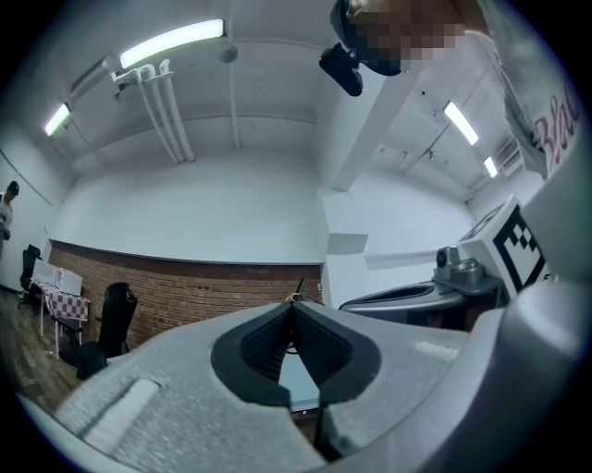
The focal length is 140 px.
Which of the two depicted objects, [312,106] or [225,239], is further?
[312,106]

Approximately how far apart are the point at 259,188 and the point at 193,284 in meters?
1.196

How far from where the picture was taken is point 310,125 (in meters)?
1.584

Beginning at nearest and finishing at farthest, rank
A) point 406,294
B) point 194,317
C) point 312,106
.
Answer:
point 406,294
point 194,317
point 312,106

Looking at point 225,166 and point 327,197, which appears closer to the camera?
point 327,197

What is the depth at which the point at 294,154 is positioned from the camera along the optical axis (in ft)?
6.182

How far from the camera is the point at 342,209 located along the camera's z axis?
1291 millimetres

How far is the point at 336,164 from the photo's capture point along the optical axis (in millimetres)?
1264

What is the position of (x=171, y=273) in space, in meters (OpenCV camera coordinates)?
(-1.205, 0.376, 1.088)

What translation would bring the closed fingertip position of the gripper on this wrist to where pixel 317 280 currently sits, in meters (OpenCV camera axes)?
(0.224, 0.386, 1.215)

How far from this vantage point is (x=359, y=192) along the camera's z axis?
5.908 feet

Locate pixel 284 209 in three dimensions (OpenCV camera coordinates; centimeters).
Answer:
(-10.2, -28.1, 144.4)

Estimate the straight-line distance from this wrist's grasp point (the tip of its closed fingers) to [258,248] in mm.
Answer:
1160

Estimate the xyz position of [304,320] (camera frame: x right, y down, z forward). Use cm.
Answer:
(0.7, 5.9, 8.8)

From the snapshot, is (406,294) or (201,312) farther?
(201,312)

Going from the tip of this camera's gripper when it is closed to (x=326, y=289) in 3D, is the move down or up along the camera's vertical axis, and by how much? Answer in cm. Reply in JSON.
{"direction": "down", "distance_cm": 42.4}

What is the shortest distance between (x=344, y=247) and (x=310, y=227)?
0.390 metres

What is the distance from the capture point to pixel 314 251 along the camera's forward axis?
1.302 meters

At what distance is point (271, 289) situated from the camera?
47.99 inches

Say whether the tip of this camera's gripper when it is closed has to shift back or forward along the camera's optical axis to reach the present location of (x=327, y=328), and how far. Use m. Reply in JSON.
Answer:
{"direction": "back", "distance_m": 0.045}

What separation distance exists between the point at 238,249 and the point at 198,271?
1.540 ft

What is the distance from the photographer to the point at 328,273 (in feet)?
3.832

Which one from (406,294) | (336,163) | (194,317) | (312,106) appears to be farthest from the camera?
(312,106)

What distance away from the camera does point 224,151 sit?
169.6 centimetres

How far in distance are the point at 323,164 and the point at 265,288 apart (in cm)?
151.7

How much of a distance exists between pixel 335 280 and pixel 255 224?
2.927 ft

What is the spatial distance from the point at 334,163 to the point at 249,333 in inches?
60.09
